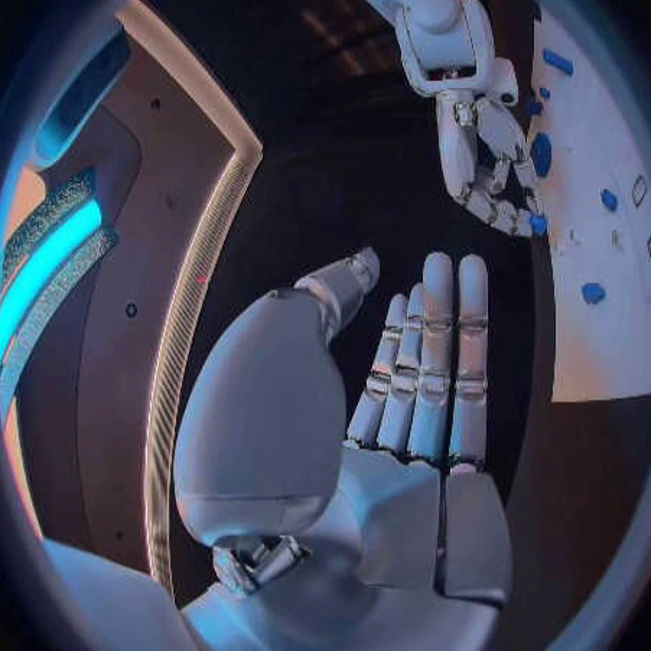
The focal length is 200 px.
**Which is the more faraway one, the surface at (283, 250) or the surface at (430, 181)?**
That would be the surface at (283, 250).

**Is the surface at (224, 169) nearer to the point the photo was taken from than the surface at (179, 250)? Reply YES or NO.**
NO

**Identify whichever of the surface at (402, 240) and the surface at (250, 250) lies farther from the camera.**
The surface at (250, 250) is further.

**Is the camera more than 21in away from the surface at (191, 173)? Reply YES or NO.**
YES

